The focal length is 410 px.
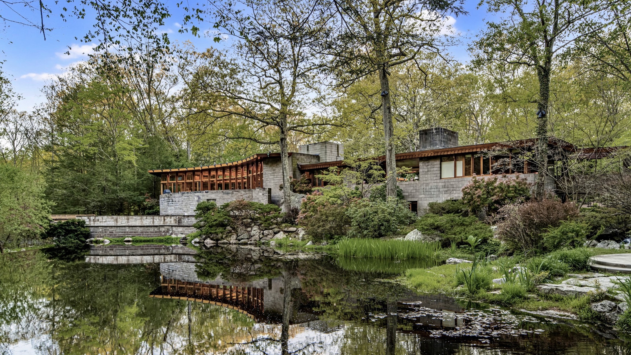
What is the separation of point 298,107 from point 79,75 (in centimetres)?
1963

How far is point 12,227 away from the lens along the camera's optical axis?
17331 mm

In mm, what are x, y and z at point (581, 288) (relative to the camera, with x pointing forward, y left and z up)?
(6527, -4286, -1794)

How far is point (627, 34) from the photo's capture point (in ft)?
50.9

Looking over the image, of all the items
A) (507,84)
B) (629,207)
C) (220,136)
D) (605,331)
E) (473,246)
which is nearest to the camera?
(605,331)

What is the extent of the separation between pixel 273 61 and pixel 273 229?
28.9ft

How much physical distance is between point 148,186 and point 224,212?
45.6 feet

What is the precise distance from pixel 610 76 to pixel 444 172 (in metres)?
8.59

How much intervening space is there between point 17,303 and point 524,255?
1081cm

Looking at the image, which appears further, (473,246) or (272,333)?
(473,246)

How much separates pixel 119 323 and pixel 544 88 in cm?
1464

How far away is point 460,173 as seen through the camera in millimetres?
19646

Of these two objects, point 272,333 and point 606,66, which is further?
point 606,66

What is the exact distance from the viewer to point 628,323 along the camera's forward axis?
5.30 meters

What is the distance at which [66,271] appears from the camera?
12.1 meters

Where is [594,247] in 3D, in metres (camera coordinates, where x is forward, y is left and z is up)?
(9.61, -6.63, -1.67)

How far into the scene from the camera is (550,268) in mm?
7712

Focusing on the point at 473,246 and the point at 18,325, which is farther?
the point at 473,246

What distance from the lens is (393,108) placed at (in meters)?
28.3

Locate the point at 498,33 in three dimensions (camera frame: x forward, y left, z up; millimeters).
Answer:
(14659, -6647, 5231)

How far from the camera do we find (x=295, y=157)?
26.3 metres

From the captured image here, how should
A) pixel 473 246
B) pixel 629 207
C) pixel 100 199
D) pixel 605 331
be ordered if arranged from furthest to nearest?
1. pixel 100 199
2. pixel 473 246
3. pixel 629 207
4. pixel 605 331

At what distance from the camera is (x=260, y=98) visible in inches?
856
